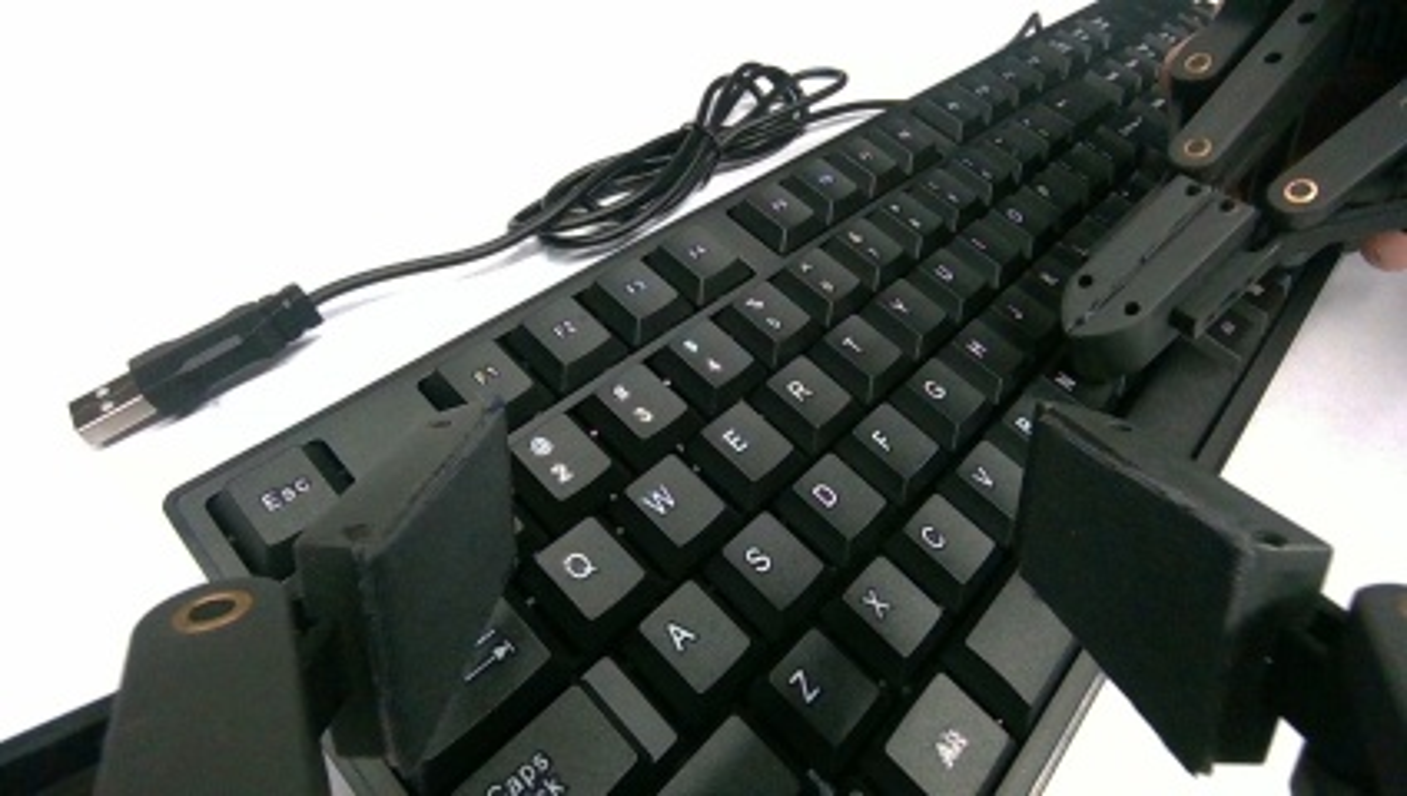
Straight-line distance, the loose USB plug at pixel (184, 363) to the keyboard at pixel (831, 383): 5 in.
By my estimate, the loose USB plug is 5 in from the camera.
